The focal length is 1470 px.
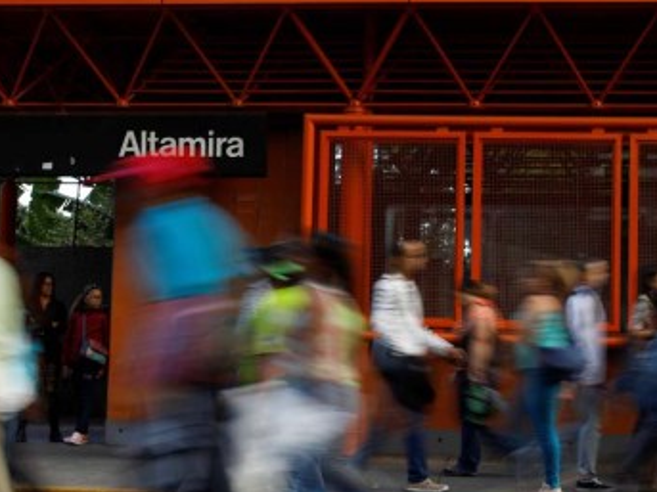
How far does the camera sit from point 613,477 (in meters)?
11.1

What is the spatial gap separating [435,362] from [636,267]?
188cm

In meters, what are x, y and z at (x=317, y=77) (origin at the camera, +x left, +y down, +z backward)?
(0.11, -1.64, -14.32)

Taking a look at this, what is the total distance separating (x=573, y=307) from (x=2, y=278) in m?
4.97

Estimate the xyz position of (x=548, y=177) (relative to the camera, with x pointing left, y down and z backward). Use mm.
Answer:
(-1890, -591, -12658)

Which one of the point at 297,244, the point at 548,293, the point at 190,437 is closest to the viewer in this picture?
the point at 190,437

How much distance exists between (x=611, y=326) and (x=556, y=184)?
1311 mm

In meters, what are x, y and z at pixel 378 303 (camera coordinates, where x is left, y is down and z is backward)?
(-0.33, 0.39, -9.87)

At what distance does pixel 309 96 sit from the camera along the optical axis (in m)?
14.1

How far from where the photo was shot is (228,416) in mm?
5372

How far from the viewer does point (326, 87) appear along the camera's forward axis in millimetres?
14294

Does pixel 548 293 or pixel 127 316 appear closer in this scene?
pixel 548 293

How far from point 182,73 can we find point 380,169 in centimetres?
263

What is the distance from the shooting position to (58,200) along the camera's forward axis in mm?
28595

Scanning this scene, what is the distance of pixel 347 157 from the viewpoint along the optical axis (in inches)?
504

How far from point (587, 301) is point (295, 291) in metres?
4.64

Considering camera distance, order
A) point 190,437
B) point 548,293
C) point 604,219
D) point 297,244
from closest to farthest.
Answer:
point 190,437, point 297,244, point 548,293, point 604,219

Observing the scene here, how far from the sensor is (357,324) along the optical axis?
6995 millimetres

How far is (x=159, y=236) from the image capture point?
5428 mm

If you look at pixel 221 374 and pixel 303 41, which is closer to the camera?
pixel 221 374

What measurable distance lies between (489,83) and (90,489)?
5.65 m

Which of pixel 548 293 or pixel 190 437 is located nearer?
pixel 190 437

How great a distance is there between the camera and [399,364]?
9.56 m
